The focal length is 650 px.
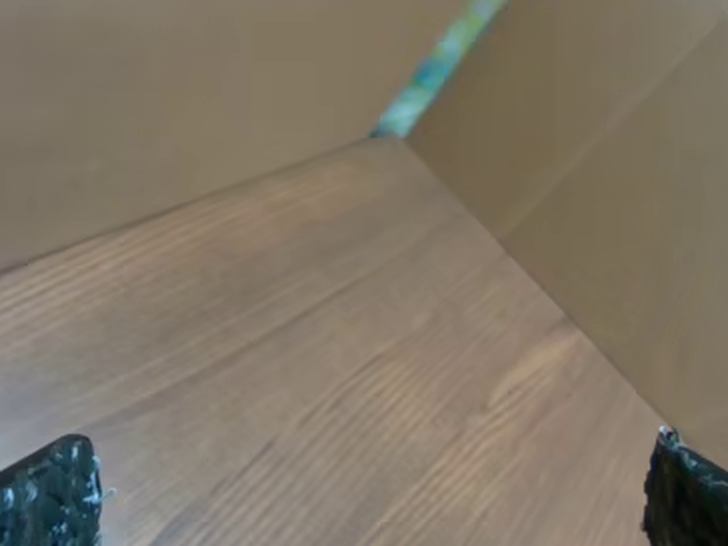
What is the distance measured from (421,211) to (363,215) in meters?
0.105

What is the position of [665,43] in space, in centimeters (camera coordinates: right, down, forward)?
(35.0, -26.7, 73.1)

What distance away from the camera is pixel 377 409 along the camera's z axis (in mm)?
676

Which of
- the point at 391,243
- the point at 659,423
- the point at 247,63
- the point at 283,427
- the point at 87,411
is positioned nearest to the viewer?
the point at 87,411

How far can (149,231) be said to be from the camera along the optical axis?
66.7 cm

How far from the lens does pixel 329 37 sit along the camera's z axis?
639 mm

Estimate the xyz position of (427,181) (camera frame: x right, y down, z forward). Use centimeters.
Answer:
(9.4, -13.8, 96.6)

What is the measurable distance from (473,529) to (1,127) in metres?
0.539

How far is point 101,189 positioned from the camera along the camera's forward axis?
57.4cm

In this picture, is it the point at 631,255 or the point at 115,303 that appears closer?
the point at 115,303

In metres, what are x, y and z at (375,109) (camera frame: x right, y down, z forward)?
(0.015, -0.223, 0.876)

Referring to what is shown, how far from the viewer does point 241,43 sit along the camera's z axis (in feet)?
1.784

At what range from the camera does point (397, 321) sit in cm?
76.5

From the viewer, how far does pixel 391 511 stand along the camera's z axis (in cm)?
61.6

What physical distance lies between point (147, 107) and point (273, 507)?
1.146 ft

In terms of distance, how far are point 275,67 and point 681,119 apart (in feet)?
1.579

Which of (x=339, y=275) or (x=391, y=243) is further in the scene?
(x=391, y=243)

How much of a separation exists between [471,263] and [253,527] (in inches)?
19.05

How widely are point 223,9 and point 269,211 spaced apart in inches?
11.99

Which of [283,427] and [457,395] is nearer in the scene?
[283,427]

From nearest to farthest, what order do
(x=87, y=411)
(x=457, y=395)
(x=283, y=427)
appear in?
1. (x=87, y=411)
2. (x=283, y=427)
3. (x=457, y=395)

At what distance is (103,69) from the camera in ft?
1.495

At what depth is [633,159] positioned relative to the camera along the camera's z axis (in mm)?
802
